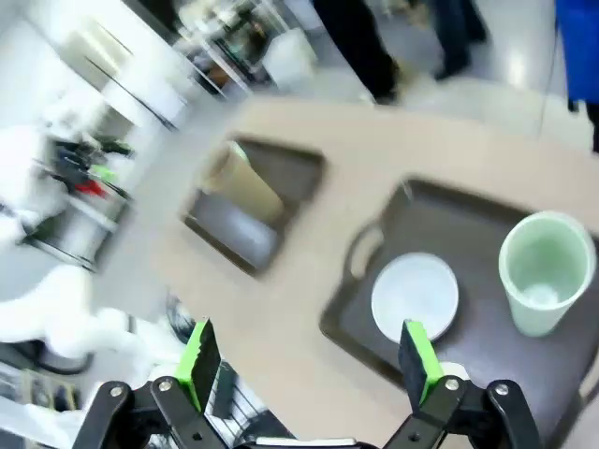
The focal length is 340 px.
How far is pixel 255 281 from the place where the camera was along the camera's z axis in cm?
66.0

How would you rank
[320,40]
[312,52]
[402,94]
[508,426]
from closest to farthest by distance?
[508,426] → [402,94] → [312,52] → [320,40]

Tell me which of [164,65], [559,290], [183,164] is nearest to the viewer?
[559,290]

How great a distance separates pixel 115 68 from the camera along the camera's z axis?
3.140 meters

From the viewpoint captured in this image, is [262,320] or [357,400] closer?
[357,400]

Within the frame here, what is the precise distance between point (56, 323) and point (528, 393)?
0.875 m

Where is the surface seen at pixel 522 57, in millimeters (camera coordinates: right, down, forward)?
(1270, -1016, 1491)

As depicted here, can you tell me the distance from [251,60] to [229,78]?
0.470 m

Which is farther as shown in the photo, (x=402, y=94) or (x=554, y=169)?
(x=402, y=94)

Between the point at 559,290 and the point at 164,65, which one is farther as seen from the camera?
the point at 164,65

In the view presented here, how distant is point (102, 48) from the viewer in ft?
9.621

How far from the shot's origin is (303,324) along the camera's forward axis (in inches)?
21.68

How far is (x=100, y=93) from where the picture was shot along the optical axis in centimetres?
312.6

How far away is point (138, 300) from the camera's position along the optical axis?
256.7 cm

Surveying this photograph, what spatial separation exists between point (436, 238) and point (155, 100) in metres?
4.038

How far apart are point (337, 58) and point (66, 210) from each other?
11.263 feet

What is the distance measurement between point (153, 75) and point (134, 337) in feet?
12.154

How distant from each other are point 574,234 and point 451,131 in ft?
1.210

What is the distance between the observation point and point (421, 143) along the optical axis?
0.576m

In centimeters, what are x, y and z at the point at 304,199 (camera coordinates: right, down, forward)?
(0.2, -6.5, 67.3)

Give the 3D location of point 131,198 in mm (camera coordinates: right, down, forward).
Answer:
(-2034, -399, 3645)

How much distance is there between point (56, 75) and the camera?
2.690 m

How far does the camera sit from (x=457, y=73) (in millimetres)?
1758
